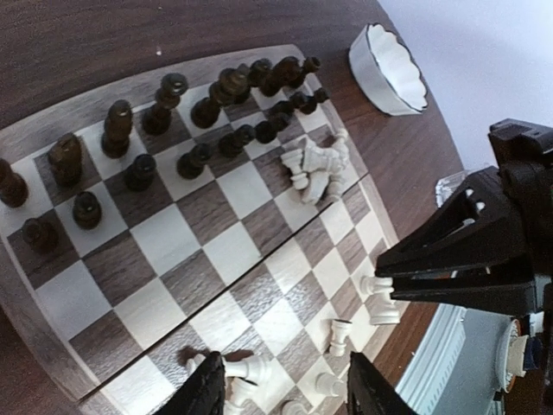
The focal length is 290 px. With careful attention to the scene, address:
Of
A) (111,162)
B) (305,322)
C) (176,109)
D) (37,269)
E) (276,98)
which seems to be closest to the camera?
(37,269)

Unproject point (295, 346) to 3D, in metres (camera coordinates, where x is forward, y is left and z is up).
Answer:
(0.188, -0.008, -0.090)

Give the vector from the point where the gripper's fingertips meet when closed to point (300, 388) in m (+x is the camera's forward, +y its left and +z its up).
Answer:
(0.091, -0.010, -0.070)

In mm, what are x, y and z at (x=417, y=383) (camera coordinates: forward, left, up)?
(316, -177, -221)

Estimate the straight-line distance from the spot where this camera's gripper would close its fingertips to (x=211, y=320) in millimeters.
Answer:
77

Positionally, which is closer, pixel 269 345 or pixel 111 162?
pixel 111 162

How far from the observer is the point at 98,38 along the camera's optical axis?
15.8cm

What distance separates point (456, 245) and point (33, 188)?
8.02 inches

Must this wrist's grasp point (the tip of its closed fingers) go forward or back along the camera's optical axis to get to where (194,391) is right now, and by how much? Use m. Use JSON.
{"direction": "back", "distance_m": 0.027}

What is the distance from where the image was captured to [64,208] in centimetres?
11.9

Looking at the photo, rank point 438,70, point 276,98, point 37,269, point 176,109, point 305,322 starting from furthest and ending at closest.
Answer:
point 438,70, point 276,98, point 305,322, point 176,109, point 37,269

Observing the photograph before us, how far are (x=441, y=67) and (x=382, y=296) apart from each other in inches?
20.14

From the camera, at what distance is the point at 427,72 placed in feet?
1.685

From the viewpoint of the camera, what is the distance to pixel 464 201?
5.45 inches

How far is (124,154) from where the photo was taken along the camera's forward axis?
14.2 centimetres

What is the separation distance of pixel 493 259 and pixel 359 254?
144 mm

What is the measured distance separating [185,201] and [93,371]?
10.8cm

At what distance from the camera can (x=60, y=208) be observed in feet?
0.386

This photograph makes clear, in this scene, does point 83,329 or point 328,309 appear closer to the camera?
point 83,329

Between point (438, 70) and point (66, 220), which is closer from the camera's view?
point (66, 220)

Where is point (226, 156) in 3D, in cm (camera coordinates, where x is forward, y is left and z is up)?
(18.1, 3.7, 3.8)

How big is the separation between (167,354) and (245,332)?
0.050 metres

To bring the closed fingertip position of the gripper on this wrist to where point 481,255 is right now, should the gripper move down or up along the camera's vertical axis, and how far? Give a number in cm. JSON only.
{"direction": "up", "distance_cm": 3.6}

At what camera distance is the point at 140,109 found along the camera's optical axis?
0.151 meters

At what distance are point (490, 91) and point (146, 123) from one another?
2.036ft

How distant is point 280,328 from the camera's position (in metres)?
0.183

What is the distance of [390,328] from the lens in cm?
25.4
